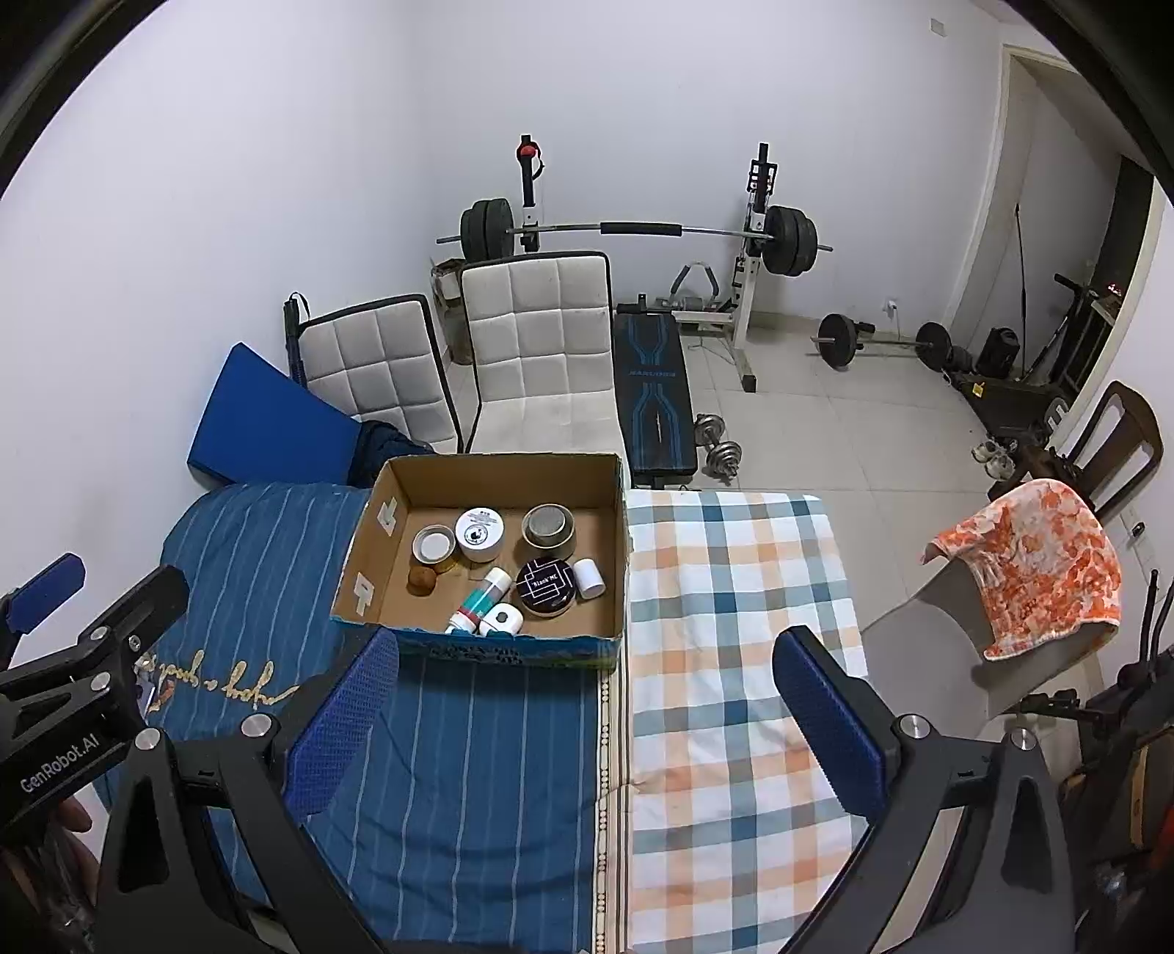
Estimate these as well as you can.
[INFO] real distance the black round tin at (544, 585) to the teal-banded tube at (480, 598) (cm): 8.4
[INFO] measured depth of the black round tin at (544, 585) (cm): 55.9
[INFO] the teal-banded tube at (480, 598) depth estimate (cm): 55.4
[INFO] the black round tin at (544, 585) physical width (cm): 7.4
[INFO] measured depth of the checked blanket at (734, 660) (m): 0.510
